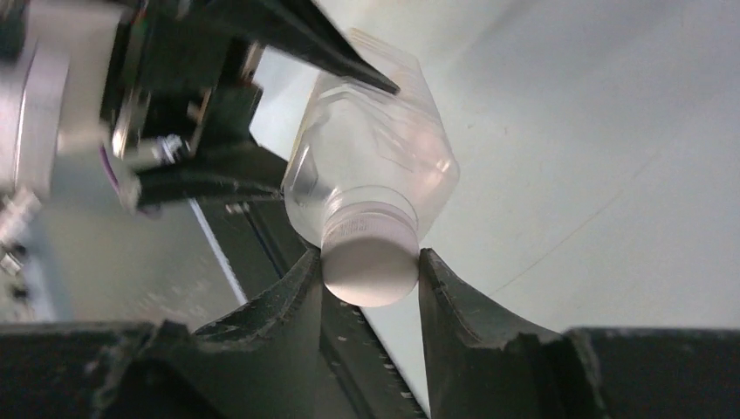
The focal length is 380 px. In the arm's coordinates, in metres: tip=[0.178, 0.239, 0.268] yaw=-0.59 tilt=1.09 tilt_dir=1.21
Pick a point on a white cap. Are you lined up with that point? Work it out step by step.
White cap: at (371, 240)
Spot straight below the gripper: (371, 255)
Offset right in the picture ≈ 0.007 m
Offset up in the picture ≈ 0.004 m
Picture right, in the arm's axes = (cos(yaw), sin(yaw)) = (cos(-0.59), sin(-0.59)) = (0.831, -0.556)
Picture up, in the arm's axes = (-sin(yaw), cos(yaw)) = (0.556, 0.831)
Move = offset right × picture right + offset up × picture up = 0.007 × (0.831, -0.556) + 0.004 × (0.556, 0.831) = (0.008, -0.001) m
Target = tip + move = (0.178, 0.239) + (0.008, -0.001) = (0.186, 0.238) m
Distance to move = √(0.008² + (-0.001)²) = 0.008 m
Lined up (within 0.02 m)? 0.008 < 0.02, so yes
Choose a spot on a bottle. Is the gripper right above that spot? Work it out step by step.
Bottle: at (373, 170)
Spot straight below the gripper: (371, 255)
Offset right in the picture ≈ -0.006 m
Offset up in the picture ≈ 0.039 m
Picture right, in the arm's axes = (cos(yaw), sin(yaw)) = (cos(-0.59), sin(-0.59)) = (0.831, -0.556)
Picture up, in the arm's axes = (-sin(yaw), cos(yaw)) = (0.556, 0.831)
Move = offset right × picture right + offset up × picture up = -0.006 × (0.831, -0.556) + 0.039 × (0.556, 0.831) = (0.017, 0.036) m
Target = tip + move = (0.178, 0.239) + (0.017, 0.036) = (0.195, 0.275) m
Distance to move = √(0.017² + 0.036²) = 0.040 m
Lined up (within 0.02 m)? 0.040 ≥ 0.02, so no
